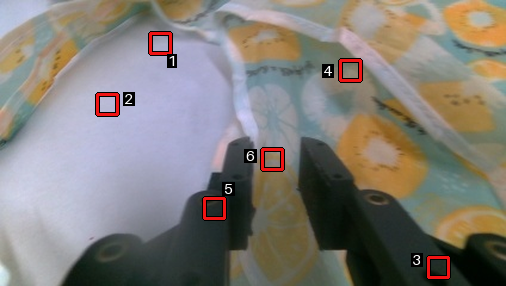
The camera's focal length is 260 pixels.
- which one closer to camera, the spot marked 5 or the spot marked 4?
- The spot marked 5.
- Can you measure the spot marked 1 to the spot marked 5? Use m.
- 0.151 m.
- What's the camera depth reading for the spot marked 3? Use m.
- 0.046 m.
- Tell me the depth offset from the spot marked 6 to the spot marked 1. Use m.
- 0.062 m.
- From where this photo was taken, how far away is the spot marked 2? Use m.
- 0.154 m.
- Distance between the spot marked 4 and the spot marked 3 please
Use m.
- 0.118 m.
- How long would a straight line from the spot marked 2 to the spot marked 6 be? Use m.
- 0.107 m.
